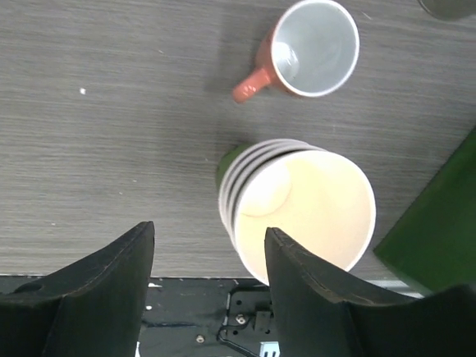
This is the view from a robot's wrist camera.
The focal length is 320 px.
Q1. How far forward along the gripper's pointing direction does the green sheet @ (x=442, y=221) sit relative to the gripper's fingertips (m)?
A1. 0.114 metres

Q2. tcp to the pink-handled mug @ (x=310, y=49) along the approach axis, how far
[m]
A2. 0.201 metres

Q3. What lateral correction lines the TCP up with the green sheet @ (x=442, y=221) (m)?
A3. Right: 0.243 metres

Q4. Relative to the gripper, how far over to the left or right is the pink-handled mug @ (x=310, y=49) (m)?
A4. Right: 0.087 metres

